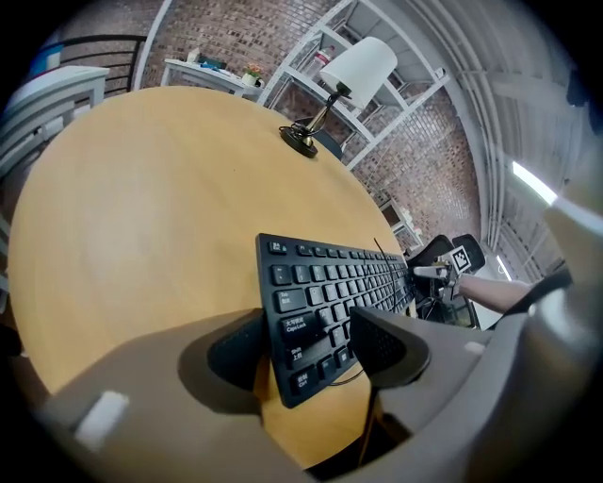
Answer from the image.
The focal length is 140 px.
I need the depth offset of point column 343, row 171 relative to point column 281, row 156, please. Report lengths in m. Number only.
0.321

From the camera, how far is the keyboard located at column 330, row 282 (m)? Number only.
0.135

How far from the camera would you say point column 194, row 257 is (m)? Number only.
0.098

